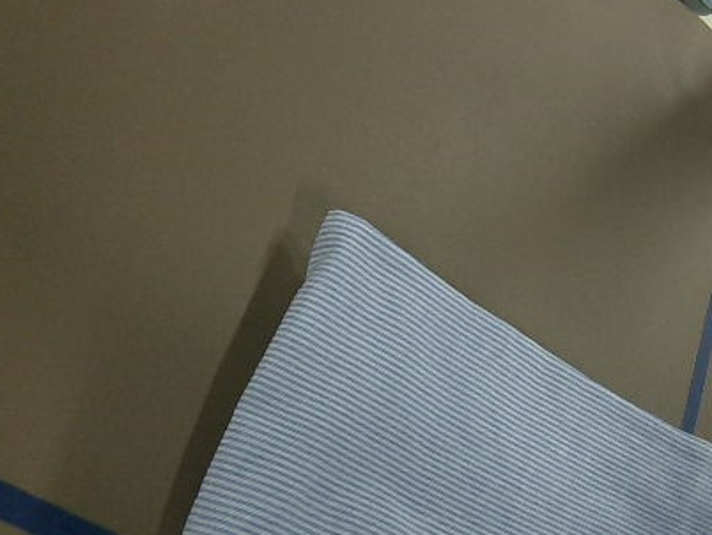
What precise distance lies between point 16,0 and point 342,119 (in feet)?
0.41

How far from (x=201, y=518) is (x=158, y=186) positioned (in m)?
0.12

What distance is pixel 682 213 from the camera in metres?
0.45

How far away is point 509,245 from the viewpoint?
14.83 inches

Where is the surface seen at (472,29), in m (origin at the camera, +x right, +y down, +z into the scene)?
(0.056, -0.114, 0.398)

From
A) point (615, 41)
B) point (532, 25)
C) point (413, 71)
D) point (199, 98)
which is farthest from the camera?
point (615, 41)

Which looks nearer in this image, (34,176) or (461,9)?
(34,176)

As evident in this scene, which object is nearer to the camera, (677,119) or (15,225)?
(15,225)

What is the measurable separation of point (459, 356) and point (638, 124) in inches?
7.51

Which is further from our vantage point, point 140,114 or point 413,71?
point 413,71

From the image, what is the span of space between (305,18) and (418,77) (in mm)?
57

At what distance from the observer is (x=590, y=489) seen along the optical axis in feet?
1.18

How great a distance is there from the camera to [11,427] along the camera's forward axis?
0.843 feet

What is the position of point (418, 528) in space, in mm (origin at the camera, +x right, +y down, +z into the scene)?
(24, 101, 313)

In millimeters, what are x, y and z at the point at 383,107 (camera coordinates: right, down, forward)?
(12, -69, 360)

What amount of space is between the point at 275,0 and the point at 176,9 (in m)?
0.04

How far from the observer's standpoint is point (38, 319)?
0.882ft

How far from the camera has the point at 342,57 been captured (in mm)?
355

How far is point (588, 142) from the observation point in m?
0.42

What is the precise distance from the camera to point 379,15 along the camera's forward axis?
14.61 inches

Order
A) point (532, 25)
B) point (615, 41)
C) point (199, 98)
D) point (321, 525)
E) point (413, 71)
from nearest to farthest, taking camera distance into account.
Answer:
point (321, 525) < point (199, 98) < point (413, 71) < point (532, 25) < point (615, 41)

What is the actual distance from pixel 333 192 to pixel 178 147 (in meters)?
0.06

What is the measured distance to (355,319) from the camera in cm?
32.2
